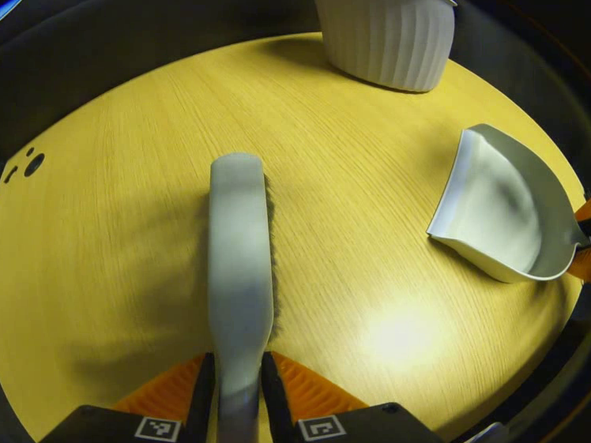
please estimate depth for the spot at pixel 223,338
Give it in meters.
0.106 m or so.
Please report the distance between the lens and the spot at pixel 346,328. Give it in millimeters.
159 mm or so.
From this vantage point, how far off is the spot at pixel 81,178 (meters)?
It's roughly 0.208 m from the lens.
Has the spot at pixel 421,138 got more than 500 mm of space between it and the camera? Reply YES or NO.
NO
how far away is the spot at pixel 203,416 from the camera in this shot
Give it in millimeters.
64 mm from the camera.
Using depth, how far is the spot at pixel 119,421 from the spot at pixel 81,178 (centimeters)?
It comes to 28.5 cm.
